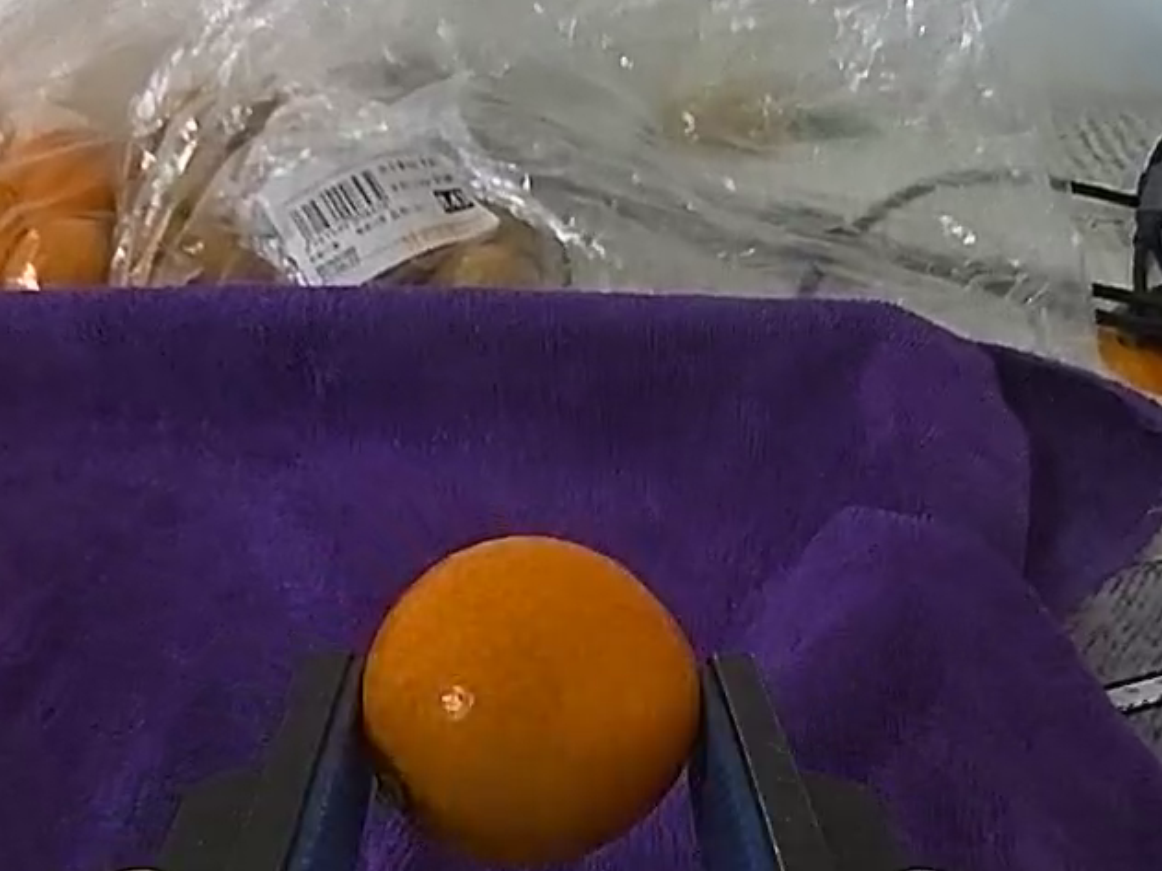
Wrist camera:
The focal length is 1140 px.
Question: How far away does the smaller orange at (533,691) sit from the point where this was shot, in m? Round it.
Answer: Estimated at 0.10m.

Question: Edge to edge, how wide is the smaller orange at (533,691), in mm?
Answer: About 31mm across.

